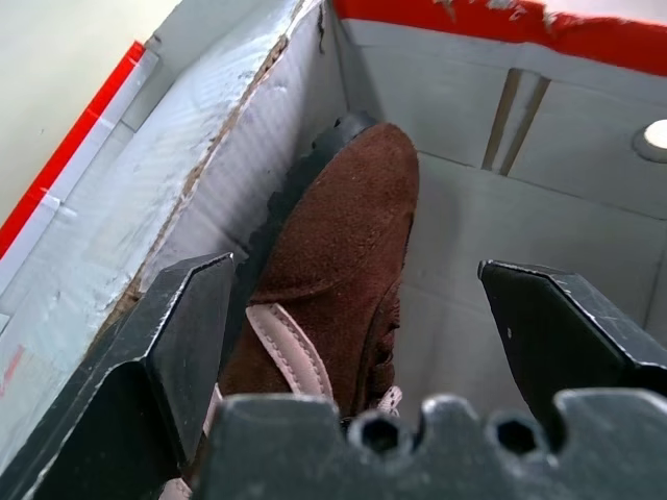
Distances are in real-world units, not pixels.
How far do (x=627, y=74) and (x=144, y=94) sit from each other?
0.22 m

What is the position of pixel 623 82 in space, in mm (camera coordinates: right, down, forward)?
(78, -44, 107)

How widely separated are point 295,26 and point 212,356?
108 mm

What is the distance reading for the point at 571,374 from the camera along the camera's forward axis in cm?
6.8

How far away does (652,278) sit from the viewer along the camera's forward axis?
14.4 cm

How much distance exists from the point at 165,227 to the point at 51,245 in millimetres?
121

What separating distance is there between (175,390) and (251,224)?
0.275 ft

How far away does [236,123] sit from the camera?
123mm

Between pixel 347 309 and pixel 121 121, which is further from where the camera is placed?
pixel 121 121

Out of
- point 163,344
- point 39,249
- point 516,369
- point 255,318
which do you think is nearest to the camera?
point 163,344

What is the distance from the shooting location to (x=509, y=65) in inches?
4.70

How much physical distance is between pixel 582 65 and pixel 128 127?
0.677 ft

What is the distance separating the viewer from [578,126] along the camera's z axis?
0.412ft

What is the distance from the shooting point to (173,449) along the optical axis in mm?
67

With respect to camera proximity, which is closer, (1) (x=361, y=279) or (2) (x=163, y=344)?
(2) (x=163, y=344)

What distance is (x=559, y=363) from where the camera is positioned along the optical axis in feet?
0.23

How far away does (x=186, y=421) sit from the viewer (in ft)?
0.22

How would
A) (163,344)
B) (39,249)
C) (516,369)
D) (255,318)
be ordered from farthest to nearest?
(39,249) > (255,318) > (516,369) > (163,344)

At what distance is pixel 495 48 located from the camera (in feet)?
0.38

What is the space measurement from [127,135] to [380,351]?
176 millimetres

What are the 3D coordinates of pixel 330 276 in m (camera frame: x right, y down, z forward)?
(0.001, 0.008, 0.121)

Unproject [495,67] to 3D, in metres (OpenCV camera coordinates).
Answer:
(0.050, -0.055, 0.122)

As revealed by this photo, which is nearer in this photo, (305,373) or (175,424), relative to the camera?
(175,424)
